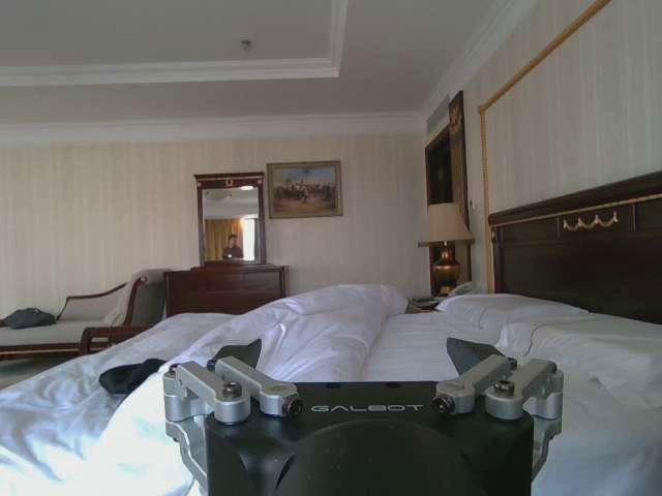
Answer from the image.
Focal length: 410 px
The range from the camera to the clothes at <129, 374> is one hundred twelve centimetres.
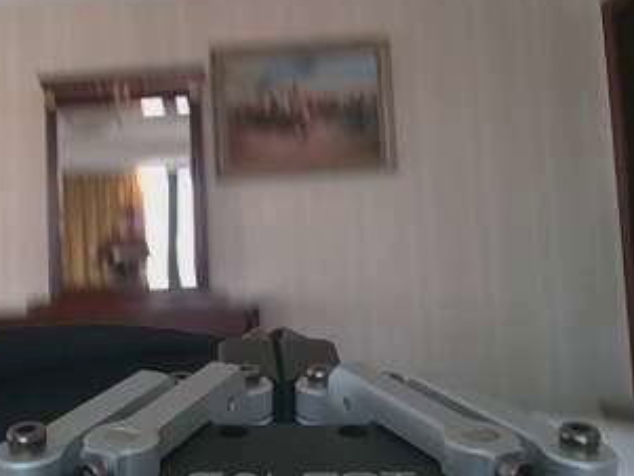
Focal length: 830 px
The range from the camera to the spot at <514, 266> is three hundred sixty-eight centimetres.
